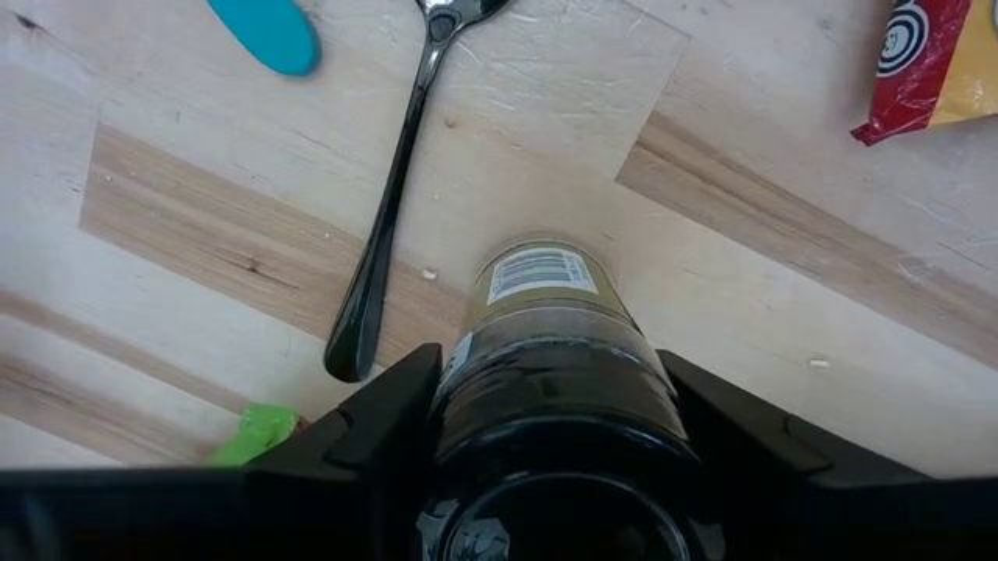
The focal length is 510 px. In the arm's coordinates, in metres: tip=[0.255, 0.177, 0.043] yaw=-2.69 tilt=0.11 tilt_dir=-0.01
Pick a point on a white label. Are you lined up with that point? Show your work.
White label: at (546, 267)
Going straight down, the gripper lands at: (548, 369)
Error right in the image ≈ -0.001 m
Error up in the image ≈ 0.018 m
Image right, in the arm's axes = (cos(yaw), sin(yaw)) = (cos(-2.69), sin(-2.69)) = (-0.900, -0.436)
Image up, in the arm's axes = (-sin(yaw), cos(yaw)) = (0.436, -0.900)
Move = error right × image right + error up × image up = -0.001 × (-0.900, -0.436) + 0.018 × (0.436, -0.900) = (0.009, -0.016) m
New position = tip + move = (0.255, 0.177) + (0.009, -0.016) = (0.264, 0.161) m
Distance to move = √(0.009² + (-0.016)²) = 0.018 m
Lined up (within 0.02 m)? 0.018 < 0.02, so yes
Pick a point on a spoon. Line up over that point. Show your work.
Spoon: at (351, 363)
Going straight down, the gripper lands at: (548, 369)
Error right in the image ≈ -0.067 m
Error up in the image ≈ -0.029 m
Image right, in the arm's axes = (cos(yaw), sin(yaw)) = (cos(-2.69), sin(-2.69)) = (-0.900, -0.436)
Image up, in the arm's axes = (-sin(yaw), cos(yaw)) = (0.436, -0.900)
Move = error right × image right + error up × image up = -0.067 × (-0.900, -0.436) + (-0.029) × (0.436, -0.900) = (0.048, 0.055) m
New position = tip + move = (0.255, 0.177) + (0.048, 0.055) = (0.303, 0.232) m
Distance to move = √(0.048² + 0.055²) = 0.073 m
Lined up to begin with (within 0.02 m)? 0.073 ≥ 0.02, so no
